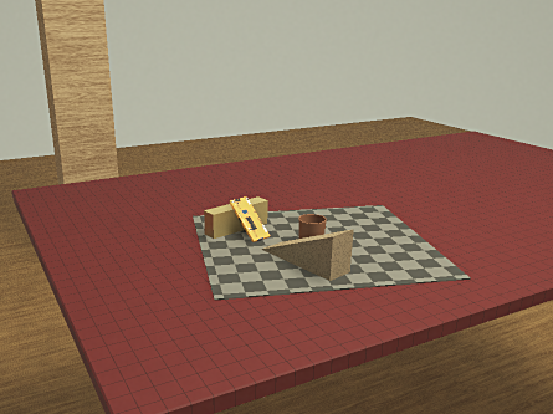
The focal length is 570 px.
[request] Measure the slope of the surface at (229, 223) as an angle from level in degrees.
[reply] 90
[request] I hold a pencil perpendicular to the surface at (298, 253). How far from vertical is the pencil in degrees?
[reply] 90
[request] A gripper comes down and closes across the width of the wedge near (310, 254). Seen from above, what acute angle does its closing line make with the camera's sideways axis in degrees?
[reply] 44
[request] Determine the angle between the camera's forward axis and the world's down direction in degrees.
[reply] 71
